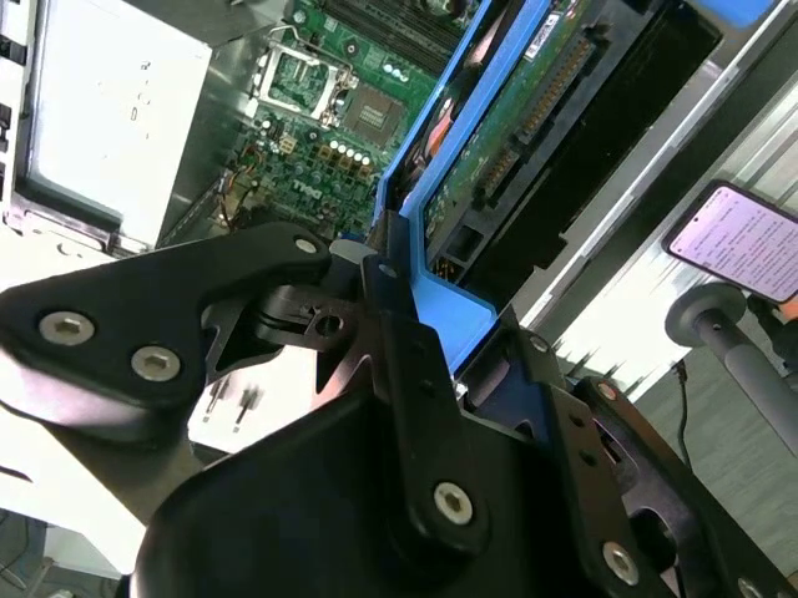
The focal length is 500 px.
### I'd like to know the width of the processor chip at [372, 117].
4.1 cm

